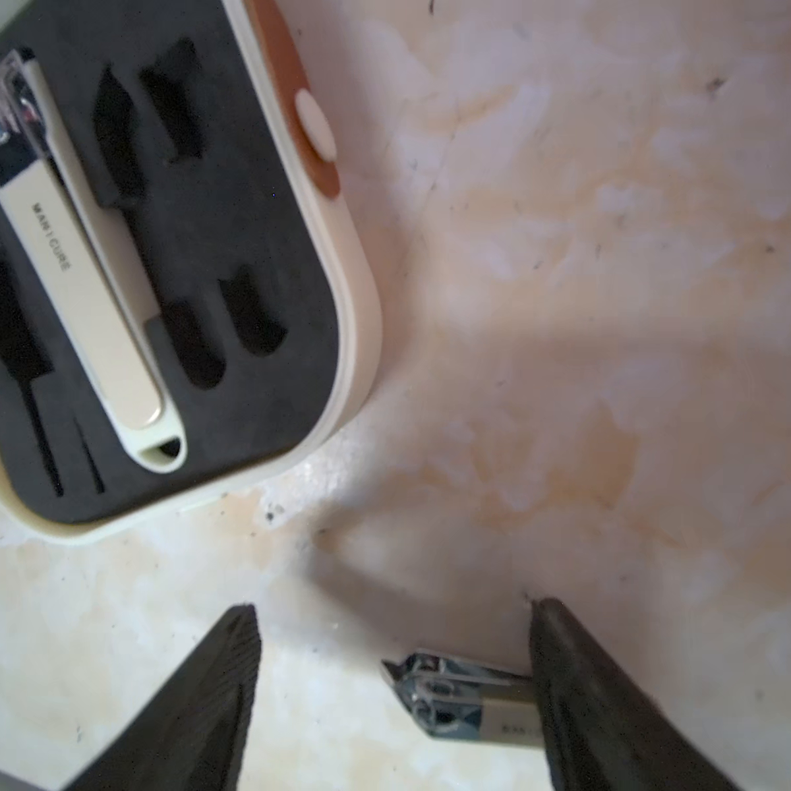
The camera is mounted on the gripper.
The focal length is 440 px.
TCP lateral offset to the cream-handled clipper located at x=76, y=275: Left 3 in
the small clipper located at x=458, y=699 range from camera: 4 in
the small clipper located at x=458, y=699 left/right of gripper: Right
Vertical direction from the gripper axis to the small clipper located at x=458, y=699 in wrist view: Down
